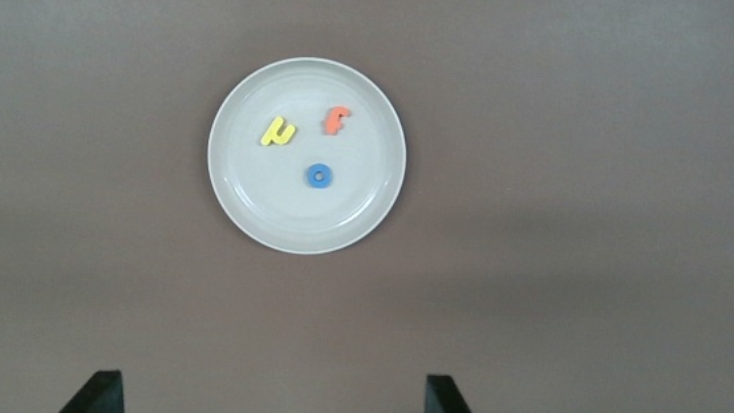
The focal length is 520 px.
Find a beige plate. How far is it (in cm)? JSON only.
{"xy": [284, 217], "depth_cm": 54.7}
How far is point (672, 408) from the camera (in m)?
0.593
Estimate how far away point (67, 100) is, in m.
0.529
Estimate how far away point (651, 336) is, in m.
0.575
